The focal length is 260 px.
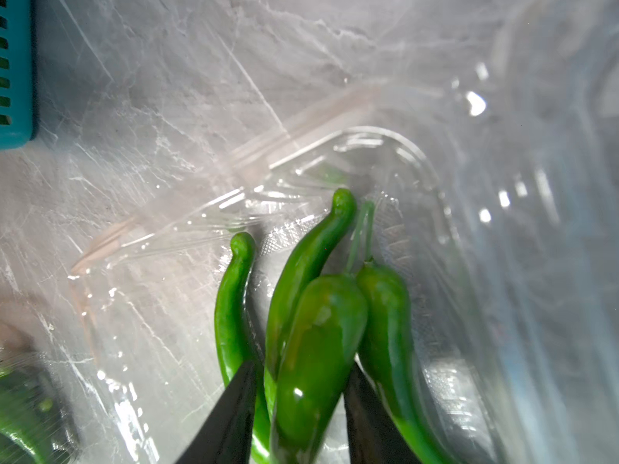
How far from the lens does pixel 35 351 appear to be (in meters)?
0.23

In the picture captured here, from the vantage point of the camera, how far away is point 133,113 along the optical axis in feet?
0.48

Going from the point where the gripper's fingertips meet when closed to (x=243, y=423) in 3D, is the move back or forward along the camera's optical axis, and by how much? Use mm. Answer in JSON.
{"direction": "back", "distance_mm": 19}

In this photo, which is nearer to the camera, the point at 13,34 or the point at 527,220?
the point at 527,220

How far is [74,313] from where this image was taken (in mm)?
200

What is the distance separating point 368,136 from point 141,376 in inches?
8.26

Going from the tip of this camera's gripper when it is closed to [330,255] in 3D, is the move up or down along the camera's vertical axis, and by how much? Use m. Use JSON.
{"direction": "up", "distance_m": 0.040}

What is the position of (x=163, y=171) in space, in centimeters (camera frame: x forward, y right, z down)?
(14.5, -8.4, -3.2)

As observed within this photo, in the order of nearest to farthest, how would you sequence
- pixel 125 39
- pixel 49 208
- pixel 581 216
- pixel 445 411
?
pixel 581 216 → pixel 445 411 → pixel 125 39 → pixel 49 208

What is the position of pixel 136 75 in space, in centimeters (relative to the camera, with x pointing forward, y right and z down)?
(14.1, -9.8, -8.2)

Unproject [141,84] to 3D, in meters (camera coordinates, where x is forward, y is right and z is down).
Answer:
(0.141, -0.095, -0.078)

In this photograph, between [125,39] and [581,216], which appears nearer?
[581,216]

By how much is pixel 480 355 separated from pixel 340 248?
6.6 cm

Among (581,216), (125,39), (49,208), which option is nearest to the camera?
(581,216)

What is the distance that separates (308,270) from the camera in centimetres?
10.2

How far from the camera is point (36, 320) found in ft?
0.74

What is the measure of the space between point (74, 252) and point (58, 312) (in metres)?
0.06

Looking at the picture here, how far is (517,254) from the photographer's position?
0.312 feet

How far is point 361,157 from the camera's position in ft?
0.35

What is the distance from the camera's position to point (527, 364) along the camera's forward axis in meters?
0.10

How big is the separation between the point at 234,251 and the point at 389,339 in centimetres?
7.8

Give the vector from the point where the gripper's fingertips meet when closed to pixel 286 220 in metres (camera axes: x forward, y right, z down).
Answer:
(0.027, -0.008, -0.054)

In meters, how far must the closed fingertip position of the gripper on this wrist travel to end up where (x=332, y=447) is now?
0.07

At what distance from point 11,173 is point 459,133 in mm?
319

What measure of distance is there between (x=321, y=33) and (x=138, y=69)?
10.7 centimetres

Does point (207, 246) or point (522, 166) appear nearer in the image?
point (522, 166)

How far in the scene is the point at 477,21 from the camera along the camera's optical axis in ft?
0.29
